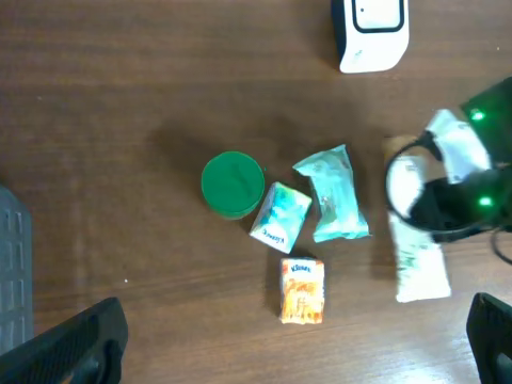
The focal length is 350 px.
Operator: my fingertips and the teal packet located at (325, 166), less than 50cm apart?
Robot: yes
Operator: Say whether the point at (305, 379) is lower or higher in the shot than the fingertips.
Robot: lower
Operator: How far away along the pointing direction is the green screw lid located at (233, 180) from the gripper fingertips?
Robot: 10.2in
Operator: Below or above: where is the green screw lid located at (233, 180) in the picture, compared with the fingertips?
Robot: above
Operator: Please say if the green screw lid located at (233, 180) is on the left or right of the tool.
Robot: left
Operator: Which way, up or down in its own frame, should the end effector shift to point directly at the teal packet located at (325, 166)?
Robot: down
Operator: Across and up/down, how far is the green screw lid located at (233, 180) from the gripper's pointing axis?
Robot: left: 2.8in; down: 3.0in
